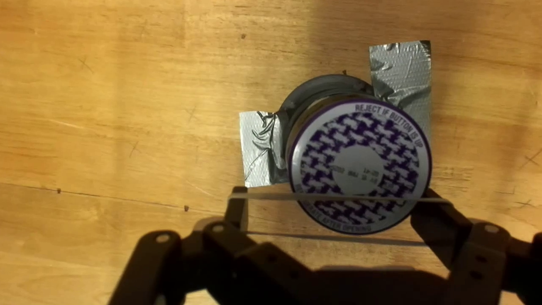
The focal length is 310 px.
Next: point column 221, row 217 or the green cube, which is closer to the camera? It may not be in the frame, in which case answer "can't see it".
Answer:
can't see it
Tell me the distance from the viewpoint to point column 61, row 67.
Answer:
29.4 cm
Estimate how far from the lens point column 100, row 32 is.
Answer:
28.4 cm
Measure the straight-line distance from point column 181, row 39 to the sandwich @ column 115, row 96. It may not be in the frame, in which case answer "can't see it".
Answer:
can't see it
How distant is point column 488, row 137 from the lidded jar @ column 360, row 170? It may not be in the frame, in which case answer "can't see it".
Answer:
18.5 cm
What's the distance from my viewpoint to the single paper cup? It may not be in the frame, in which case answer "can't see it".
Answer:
can't see it
